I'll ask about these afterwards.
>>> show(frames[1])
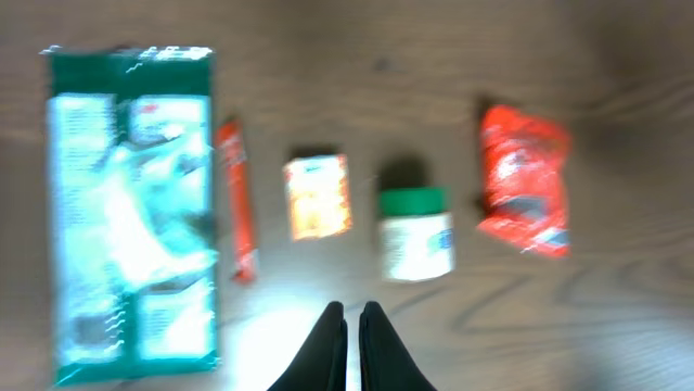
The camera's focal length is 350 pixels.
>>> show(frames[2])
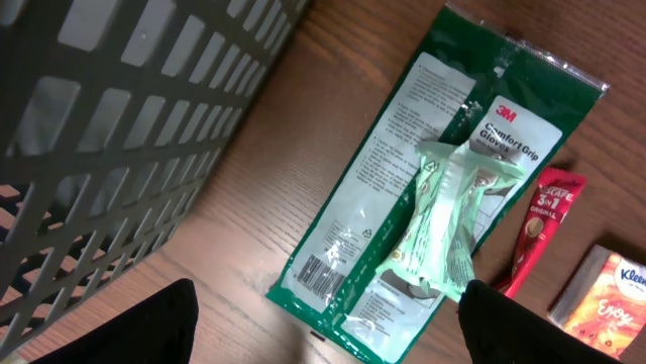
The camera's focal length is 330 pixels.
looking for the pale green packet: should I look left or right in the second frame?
Right.
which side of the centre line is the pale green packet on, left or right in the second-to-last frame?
Left.
